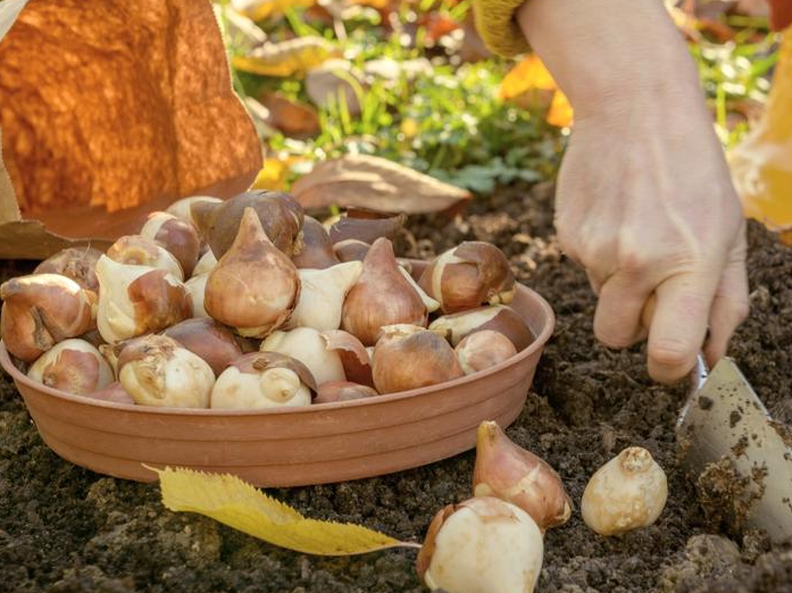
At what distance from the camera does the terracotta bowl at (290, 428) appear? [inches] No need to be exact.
35 inches, roughly.
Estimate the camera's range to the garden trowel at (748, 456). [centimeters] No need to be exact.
Approximately 93 centimeters.
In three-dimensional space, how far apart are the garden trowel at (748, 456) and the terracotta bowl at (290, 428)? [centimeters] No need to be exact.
About 21 centimeters apart.
